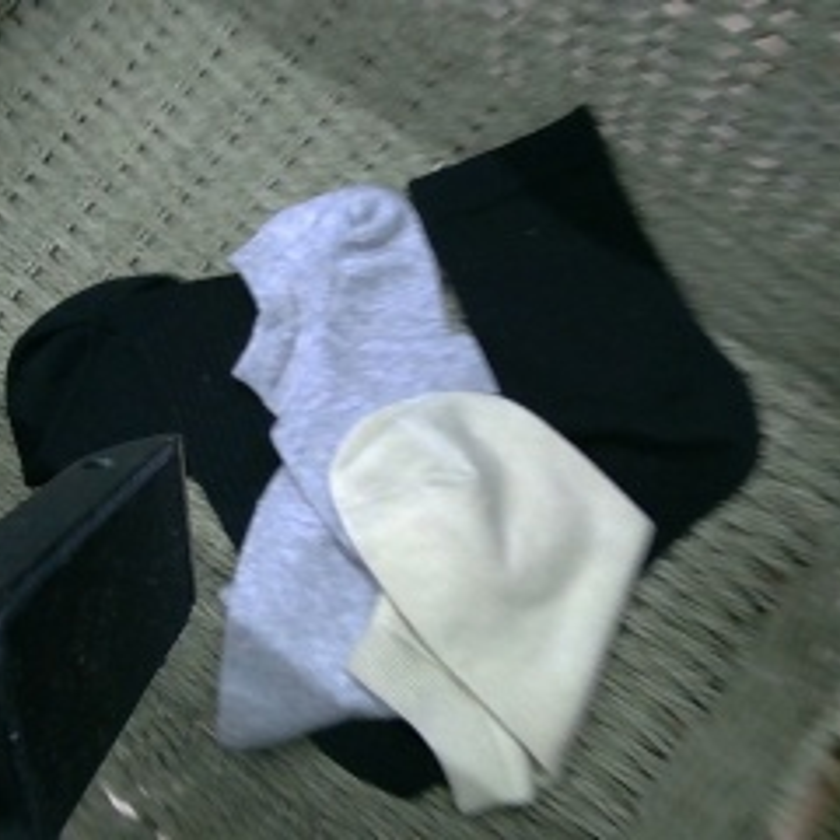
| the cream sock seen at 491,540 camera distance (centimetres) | 22.7 |
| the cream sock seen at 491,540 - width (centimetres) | 8.1 |
